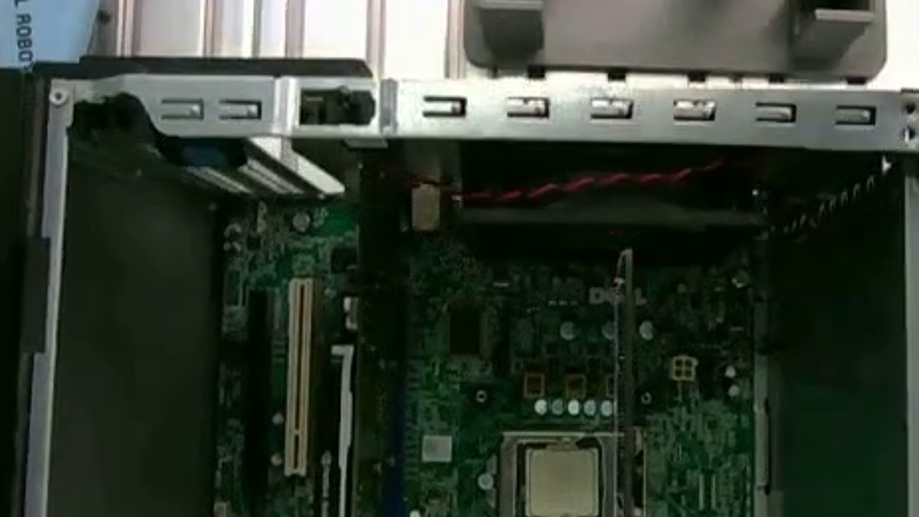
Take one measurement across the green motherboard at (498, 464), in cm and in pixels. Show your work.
Real span ≈ 24.3 cm
Endpoints: (216, 464), (753, 464)
Span in the image = 753 − 216 = 537 px
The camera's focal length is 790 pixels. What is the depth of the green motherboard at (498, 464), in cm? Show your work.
Depth = focal length × real span / span in the image = 790 × 24.3 / 537 = 35.7 cm
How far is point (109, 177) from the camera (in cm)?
27.5
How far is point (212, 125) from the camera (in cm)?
20.5
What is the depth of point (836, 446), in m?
0.279
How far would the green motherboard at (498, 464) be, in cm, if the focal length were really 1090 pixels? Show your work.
Depth = focal length × real span / span in the image = 1090 × 24.3 / 537 = 49.3 cm
